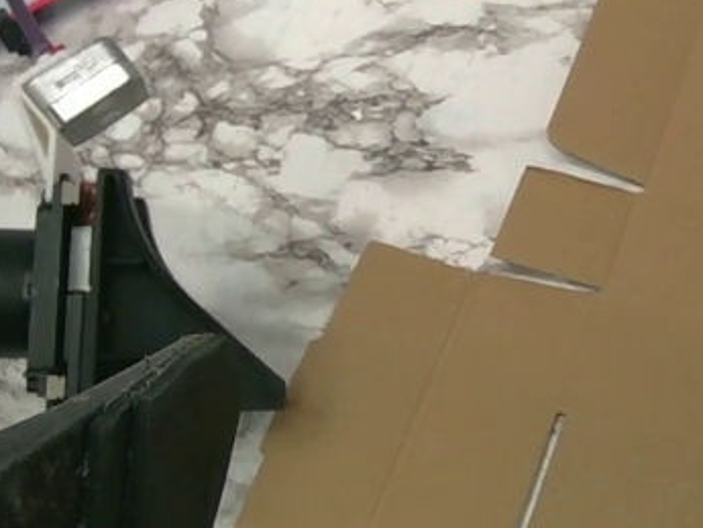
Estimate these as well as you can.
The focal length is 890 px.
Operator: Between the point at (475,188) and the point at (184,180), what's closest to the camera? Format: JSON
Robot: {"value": "point at (475,188)"}
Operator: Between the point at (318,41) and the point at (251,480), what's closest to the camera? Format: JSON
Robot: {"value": "point at (251,480)"}
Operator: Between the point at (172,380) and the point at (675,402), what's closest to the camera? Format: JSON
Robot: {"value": "point at (172,380)"}
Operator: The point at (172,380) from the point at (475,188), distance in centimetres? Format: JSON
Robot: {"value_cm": 35.4}
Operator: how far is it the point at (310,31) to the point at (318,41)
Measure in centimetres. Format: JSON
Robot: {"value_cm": 1.3}
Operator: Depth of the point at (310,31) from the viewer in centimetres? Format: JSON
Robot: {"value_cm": 58.7}
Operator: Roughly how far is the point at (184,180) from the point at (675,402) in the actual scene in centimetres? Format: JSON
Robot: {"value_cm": 33.1}
